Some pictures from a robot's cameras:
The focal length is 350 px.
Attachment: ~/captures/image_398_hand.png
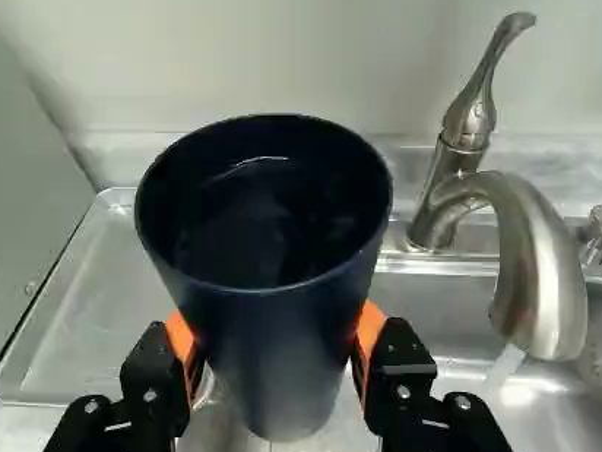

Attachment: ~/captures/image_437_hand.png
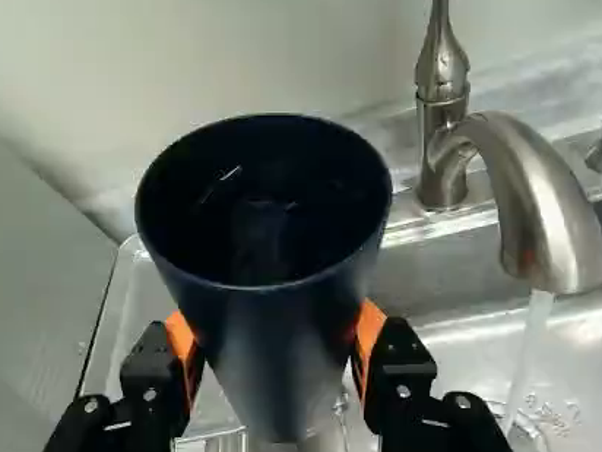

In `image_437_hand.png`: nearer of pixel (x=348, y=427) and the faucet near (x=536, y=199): The faucet near (x=536, y=199)
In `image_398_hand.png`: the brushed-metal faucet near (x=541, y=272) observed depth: 21.5 cm
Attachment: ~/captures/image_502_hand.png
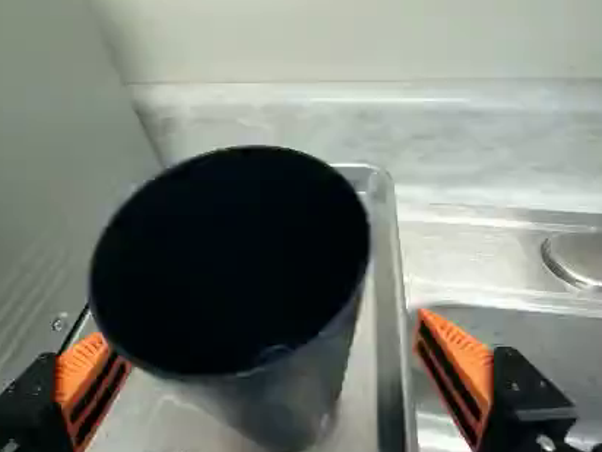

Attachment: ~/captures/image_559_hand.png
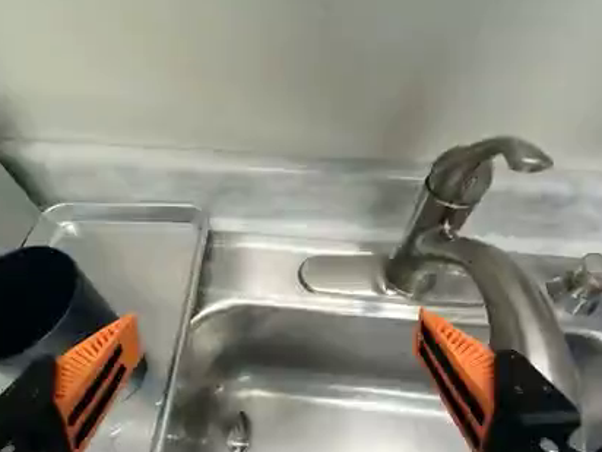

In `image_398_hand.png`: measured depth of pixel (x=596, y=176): 49.1 cm
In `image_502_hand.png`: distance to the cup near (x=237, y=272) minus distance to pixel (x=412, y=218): -17.1 cm
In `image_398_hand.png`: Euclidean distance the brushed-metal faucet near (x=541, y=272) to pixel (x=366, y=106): 31.4 cm
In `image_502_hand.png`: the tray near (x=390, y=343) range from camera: 24.3 cm
